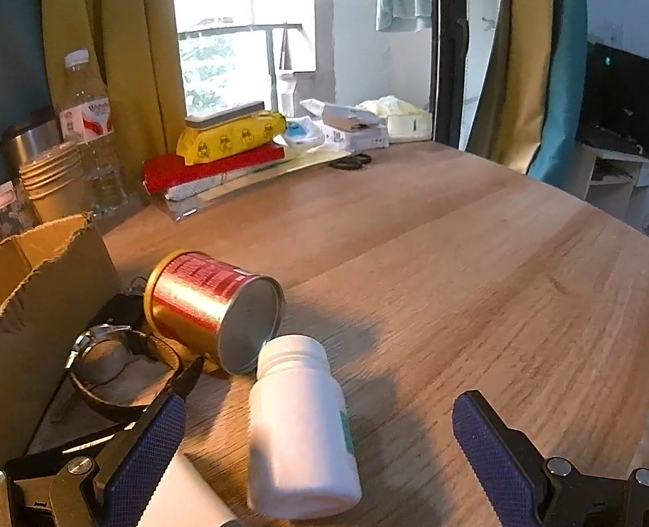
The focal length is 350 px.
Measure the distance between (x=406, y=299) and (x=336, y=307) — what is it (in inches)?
1.90

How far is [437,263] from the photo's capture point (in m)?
0.264

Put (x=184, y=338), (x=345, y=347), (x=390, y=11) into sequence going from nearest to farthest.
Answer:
(x=184, y=338), (x=345, y=347), (x=390, y=11)

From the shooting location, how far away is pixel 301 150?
461 mm

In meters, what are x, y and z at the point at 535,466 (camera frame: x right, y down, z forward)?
(0.052, 0.048, 0.063)

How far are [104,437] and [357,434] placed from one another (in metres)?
0.127

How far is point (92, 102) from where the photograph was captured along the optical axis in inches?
12.34

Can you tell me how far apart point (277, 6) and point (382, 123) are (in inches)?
80.56

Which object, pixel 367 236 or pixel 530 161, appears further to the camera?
pixel 530 161

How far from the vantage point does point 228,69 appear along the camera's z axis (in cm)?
195.7

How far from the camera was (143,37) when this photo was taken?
0.342 metres

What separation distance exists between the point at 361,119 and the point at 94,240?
1.281ft

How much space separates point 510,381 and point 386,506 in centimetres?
9.9

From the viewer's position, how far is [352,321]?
0.216 m

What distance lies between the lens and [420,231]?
0.304m

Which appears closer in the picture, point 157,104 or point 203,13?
point 157,104

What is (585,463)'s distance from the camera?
0.118 m

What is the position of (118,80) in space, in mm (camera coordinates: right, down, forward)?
(-269, -250, 356)

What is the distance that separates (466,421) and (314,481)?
0.175ft

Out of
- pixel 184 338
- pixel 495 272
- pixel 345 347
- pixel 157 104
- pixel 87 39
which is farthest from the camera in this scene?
pixel 157 104

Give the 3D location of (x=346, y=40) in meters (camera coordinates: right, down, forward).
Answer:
(0.153, -1.513, 2.003)

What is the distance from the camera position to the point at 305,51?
6.520 feet
